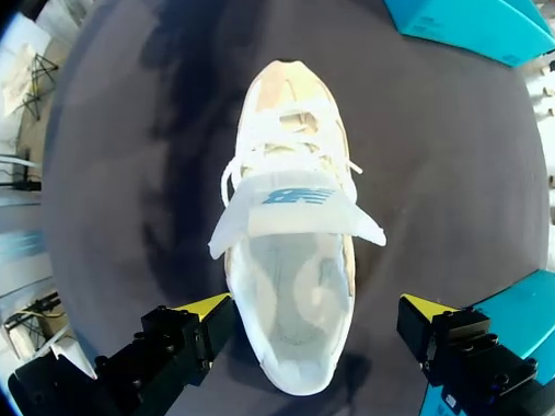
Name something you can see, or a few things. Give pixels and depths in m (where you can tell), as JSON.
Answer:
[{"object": "insole", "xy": [297, 296]}, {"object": "shoe", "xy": [281, 110], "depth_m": 0.159}]

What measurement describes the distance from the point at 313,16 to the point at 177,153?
0.246 m

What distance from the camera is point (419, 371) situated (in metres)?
0.233

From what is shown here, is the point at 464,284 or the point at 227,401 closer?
the point at 464,284

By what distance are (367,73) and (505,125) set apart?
0.839 feet

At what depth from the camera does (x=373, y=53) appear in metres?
0.225

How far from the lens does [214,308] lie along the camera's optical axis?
0.322ft

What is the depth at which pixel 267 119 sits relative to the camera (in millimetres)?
157

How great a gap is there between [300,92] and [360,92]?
10.7cm

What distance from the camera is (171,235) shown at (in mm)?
245

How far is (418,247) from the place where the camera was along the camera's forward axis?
0.230 metres

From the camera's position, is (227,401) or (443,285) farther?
(227,401)

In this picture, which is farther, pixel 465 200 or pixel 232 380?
pixel 232 380

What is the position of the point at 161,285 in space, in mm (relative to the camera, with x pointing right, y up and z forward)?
(-147, -92, 248)

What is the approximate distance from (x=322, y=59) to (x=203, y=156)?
177mm

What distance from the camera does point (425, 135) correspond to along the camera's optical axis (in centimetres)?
22.5

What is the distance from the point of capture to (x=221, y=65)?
0.776 ft

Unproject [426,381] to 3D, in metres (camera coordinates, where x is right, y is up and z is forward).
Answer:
(0.225, -0.285, 0.233)
